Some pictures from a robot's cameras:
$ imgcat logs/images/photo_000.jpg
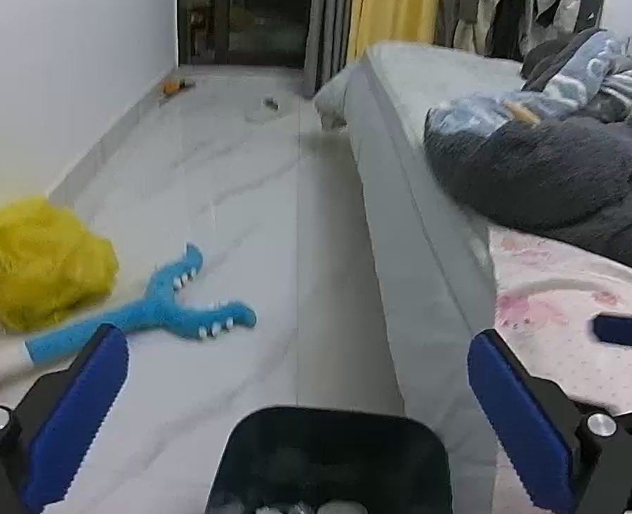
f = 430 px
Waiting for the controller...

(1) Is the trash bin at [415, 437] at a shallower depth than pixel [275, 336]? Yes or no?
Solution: Yes
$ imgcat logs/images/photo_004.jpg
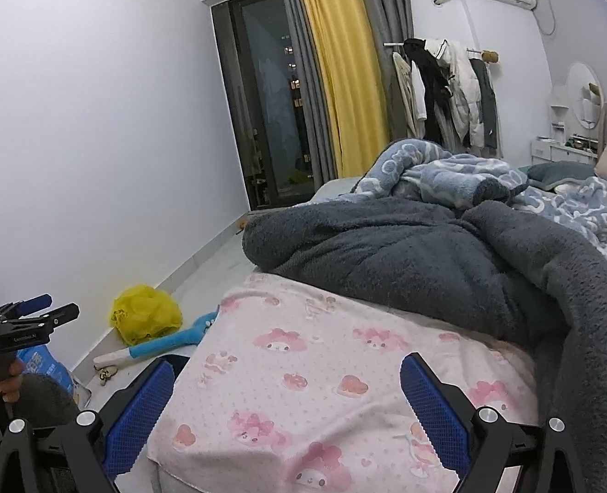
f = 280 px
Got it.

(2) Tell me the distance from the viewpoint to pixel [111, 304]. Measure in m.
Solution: 1.086
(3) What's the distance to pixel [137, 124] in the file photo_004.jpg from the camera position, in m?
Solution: 1.280
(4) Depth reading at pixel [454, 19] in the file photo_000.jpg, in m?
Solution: 1.734
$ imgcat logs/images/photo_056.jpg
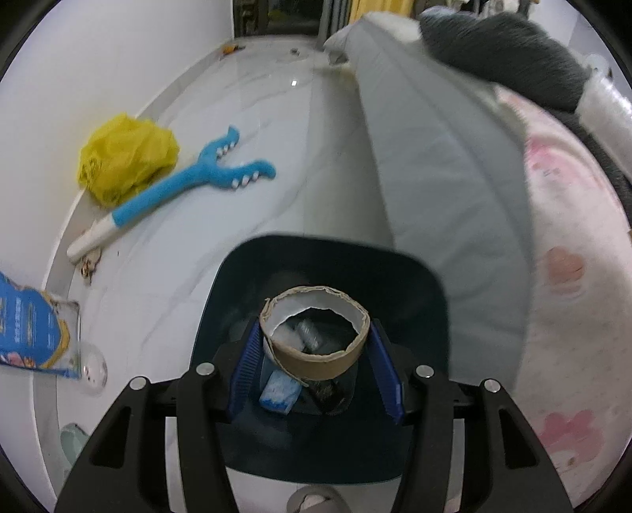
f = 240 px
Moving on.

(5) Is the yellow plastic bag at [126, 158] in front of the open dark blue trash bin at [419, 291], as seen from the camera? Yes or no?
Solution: No
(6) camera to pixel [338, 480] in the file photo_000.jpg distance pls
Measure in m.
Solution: 0.539
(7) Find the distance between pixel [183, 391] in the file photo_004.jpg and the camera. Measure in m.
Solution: 0.296
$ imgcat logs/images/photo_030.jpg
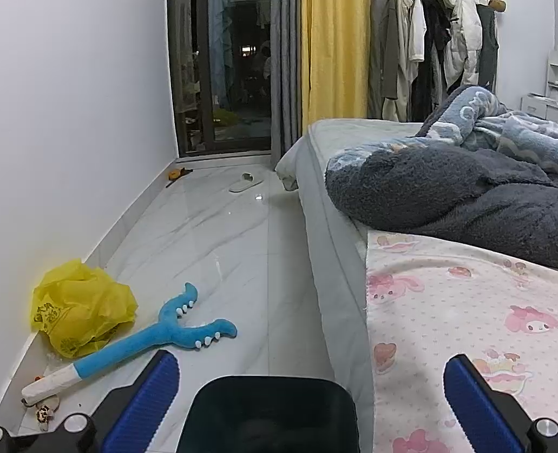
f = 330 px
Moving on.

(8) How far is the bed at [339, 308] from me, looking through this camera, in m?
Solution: 0.482
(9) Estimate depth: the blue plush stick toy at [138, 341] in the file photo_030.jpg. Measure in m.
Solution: 0.823
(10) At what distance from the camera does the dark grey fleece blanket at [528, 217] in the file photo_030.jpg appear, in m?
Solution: 0.365
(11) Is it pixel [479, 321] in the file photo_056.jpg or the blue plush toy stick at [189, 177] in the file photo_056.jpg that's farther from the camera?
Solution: blue plush toy stick at [189, 177] in the file photo_056.jpg
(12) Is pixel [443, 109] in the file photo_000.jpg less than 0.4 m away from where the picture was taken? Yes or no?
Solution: No
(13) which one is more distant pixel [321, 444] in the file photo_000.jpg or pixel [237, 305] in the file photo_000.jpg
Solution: pixel [237, 305] in the file photo_000.jpg
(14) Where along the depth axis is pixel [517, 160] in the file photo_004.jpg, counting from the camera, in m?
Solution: 1.665
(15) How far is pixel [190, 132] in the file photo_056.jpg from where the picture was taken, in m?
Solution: 0.729
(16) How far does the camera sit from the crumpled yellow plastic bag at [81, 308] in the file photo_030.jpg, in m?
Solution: 0.808
